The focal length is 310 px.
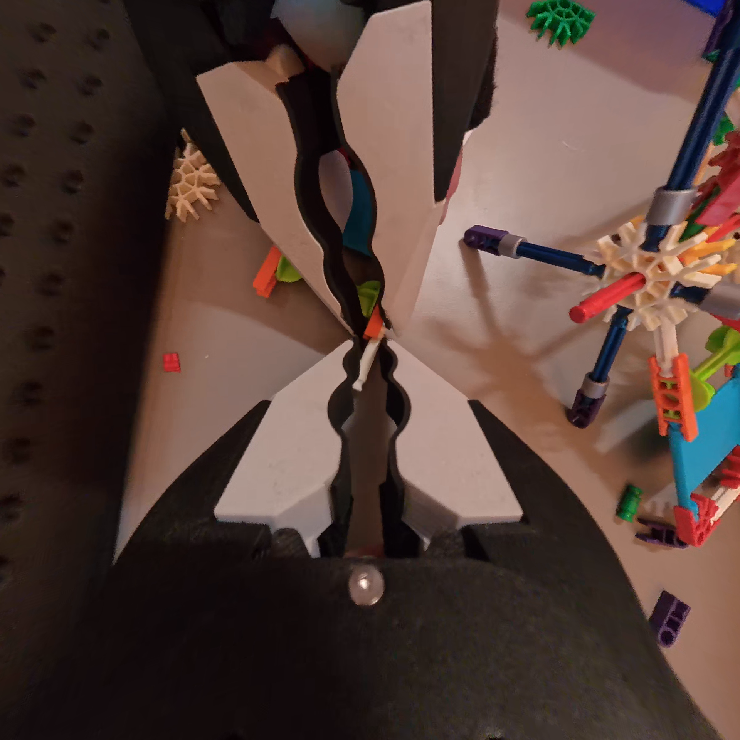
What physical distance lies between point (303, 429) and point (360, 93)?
8.8 cm

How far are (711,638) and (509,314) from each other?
0.19 meters

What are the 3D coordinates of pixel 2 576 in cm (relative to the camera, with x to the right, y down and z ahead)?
(-13.5, 7.6, 11.4)

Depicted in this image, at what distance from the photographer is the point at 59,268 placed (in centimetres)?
12.5

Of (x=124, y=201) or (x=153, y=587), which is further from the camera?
(x=124, y=201)

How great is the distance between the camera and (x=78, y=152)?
0.424 feet

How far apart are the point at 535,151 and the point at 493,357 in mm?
120

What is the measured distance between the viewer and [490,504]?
0.216 feet

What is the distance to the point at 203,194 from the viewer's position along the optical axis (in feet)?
0.50

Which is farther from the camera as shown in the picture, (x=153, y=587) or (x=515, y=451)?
(x=515, y=451)

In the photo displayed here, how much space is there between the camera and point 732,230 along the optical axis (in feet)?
0.40

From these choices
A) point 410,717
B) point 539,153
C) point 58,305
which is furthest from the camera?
point 539,153

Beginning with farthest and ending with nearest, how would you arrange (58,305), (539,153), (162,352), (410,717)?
(539,153) → (162,352) → (58,305) → (410,717)

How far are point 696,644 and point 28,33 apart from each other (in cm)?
41.8

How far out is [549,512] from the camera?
0.06 metres

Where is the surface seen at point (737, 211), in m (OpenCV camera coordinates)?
(0.145, -0.062, 0.122)

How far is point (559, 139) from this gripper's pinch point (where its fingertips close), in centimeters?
15.9

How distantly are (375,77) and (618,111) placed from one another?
0.19 metres

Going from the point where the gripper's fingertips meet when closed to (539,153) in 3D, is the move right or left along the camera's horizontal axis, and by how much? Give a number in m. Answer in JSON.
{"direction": "right", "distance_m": 0.094}

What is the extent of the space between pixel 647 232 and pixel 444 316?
8.1 centimetres

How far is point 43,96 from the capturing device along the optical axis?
13.0cm

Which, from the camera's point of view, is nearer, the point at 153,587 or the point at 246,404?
the point at 153,587

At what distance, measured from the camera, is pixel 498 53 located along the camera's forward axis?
176 millimetres

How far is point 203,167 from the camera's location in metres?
0.15

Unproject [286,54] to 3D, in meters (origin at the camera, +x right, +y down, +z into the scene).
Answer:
(-0.025, -0.094, 0.093)

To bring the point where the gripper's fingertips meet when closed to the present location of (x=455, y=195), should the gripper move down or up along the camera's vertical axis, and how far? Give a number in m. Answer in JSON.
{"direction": "up", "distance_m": 0.079}

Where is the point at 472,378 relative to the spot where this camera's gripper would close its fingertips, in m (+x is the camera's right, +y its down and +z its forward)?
(0.052, 0.019, 0.008)
